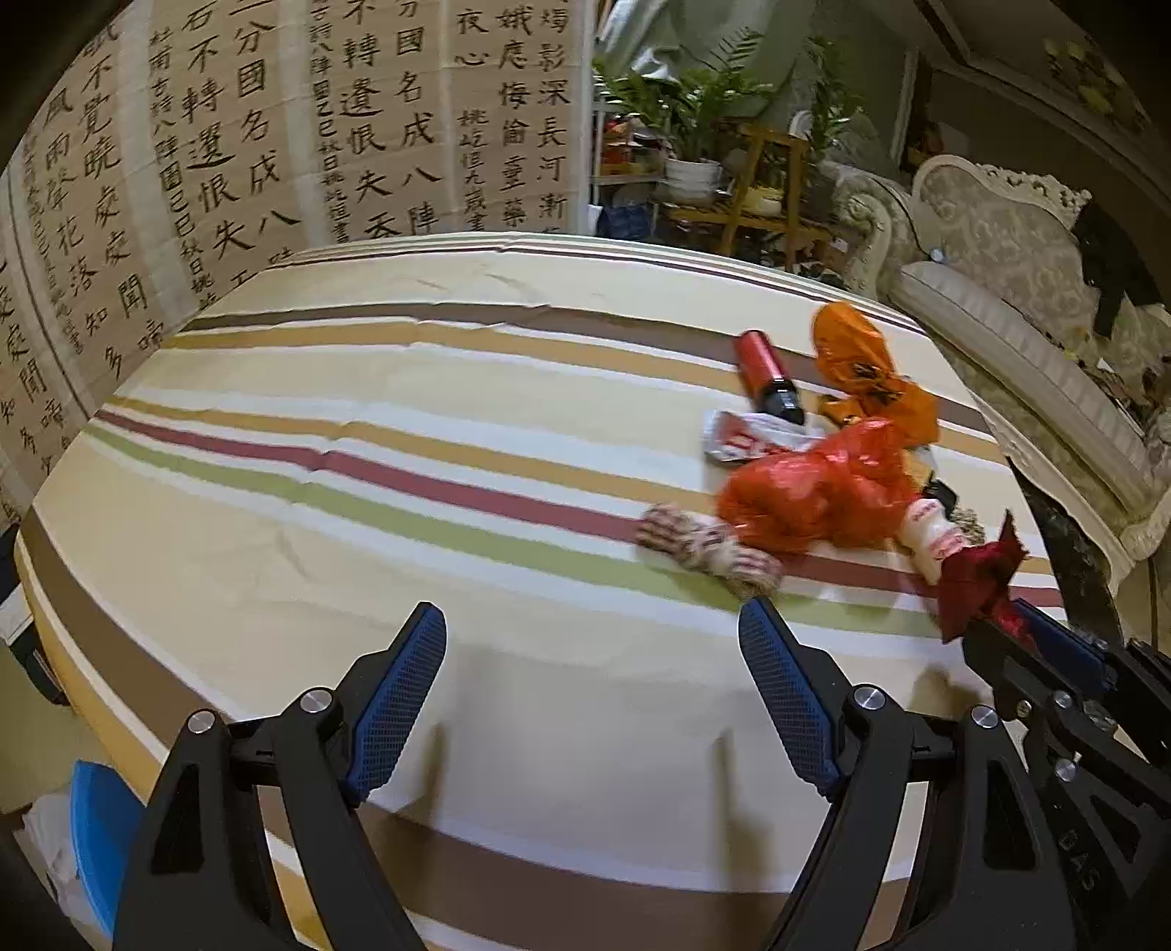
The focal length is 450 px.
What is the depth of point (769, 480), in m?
0.153
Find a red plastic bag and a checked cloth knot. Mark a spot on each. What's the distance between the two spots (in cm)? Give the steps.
Red plastic bag: at (813, 494), depth: about 14.7 cm
Checked cloth knot: at (706, 551), depth: about 15.1 cm
Gap in the image plane: about 4.4 cm
Depth gap = 15.1 - 14.7 = 0.4 cm
Distance = sqrt(gap in the image plane^2 + depth gap^2) = sqrt(4.4^2 + 0.4^2) = 4.4 cm
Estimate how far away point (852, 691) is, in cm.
7.1
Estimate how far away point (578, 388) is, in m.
0.226
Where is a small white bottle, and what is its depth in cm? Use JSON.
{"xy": [934, 541], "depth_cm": 14.4}
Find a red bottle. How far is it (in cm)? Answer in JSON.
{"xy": [765, 373], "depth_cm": 21.7}
